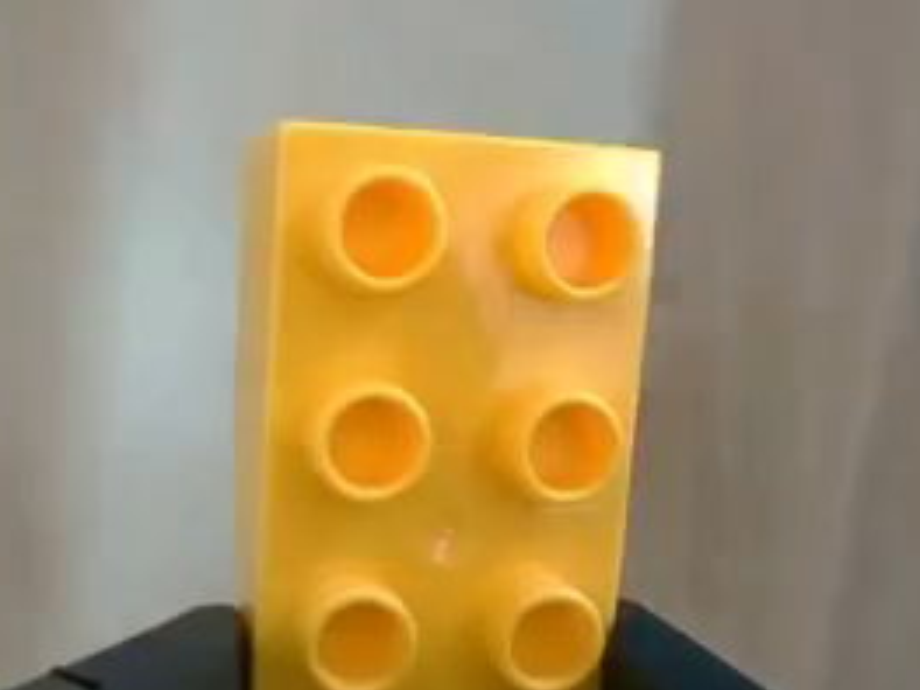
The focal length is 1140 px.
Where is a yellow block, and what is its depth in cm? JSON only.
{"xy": [442, 246], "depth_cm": 8.4}
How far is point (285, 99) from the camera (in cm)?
18.3
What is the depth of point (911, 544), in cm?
17.3
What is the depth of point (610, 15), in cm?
17.6
